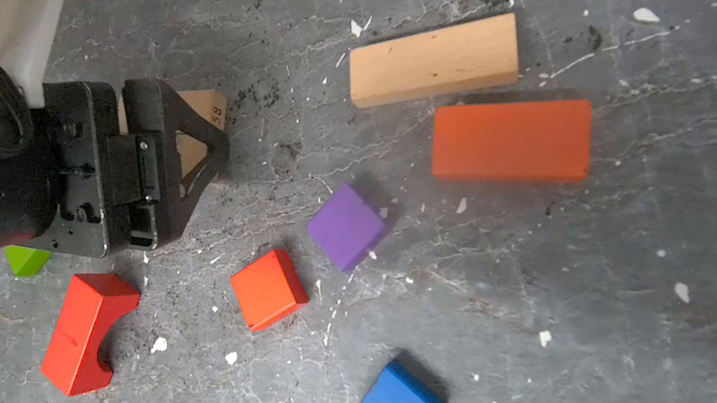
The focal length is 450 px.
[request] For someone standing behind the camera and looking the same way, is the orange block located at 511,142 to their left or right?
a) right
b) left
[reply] a) right
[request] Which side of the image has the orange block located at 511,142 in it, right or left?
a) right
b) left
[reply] a) right
